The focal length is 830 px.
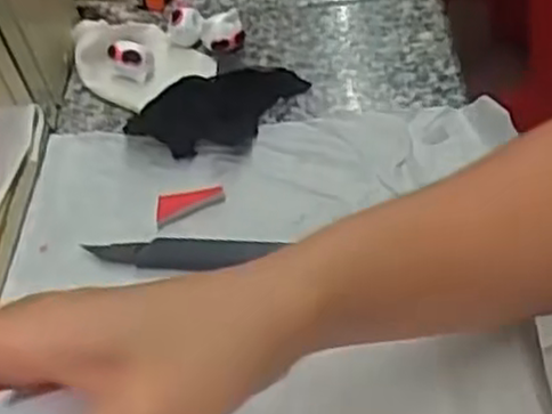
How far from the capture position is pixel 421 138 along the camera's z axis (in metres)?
0.425

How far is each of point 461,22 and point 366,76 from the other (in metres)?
1.266

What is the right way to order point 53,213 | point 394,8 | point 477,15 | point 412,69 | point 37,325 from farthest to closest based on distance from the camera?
point 477,15 → point 394,8 → point 412,69 → point 53,213 → point 37,325

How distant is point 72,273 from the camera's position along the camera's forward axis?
404mm

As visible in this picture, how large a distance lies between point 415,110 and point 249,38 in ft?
0.422

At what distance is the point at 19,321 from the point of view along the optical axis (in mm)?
238

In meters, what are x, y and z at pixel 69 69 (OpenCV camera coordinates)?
(-0.121, -0.082, 0.513)

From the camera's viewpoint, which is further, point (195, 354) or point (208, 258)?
point (208, 258)

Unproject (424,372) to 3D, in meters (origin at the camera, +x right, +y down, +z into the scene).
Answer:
(0.061, 0.068, 0.334)

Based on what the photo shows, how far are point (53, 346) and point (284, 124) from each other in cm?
24.4

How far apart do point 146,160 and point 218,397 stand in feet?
0.749

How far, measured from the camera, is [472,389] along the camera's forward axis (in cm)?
32.8

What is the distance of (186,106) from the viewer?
0.443 m

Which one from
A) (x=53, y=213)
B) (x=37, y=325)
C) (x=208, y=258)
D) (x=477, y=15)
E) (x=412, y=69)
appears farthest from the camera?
(x=477, y=15)

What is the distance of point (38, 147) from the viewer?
1.473ft

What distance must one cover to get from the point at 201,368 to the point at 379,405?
0.107 metres

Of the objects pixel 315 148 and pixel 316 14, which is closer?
pixel 315 148

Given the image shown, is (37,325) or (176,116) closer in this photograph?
(37,325)

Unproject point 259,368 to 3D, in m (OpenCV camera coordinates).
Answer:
(-0.005, 0.048, 0.248)

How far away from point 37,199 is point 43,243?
0.034 metres

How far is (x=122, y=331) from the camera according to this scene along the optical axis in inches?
9.36

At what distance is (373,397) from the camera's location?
323 millimetres

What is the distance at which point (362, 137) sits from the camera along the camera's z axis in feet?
1.417
